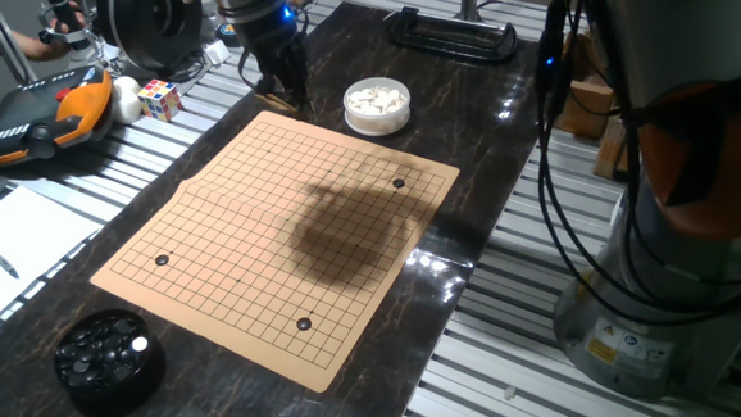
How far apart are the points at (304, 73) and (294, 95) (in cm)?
4.6
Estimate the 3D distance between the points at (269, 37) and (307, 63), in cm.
11.1
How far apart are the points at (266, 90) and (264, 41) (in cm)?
5.9
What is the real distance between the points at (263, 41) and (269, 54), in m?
0.025
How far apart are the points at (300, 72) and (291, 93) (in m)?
0.032
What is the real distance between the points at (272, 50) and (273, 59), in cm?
1.9
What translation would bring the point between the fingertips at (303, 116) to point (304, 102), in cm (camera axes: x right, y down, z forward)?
0.3, -1.7, -1.3
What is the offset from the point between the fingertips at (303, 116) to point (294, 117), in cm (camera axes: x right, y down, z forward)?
-1.0, 0.6, -1.9
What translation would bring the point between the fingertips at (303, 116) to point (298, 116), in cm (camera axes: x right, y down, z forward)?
-0.4, 0.5, -2.6
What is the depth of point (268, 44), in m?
0.720
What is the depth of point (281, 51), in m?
0.760
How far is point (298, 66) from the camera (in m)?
0.790
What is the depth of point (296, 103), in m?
0.813
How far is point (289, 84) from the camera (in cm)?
78.0
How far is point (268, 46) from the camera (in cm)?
72.3
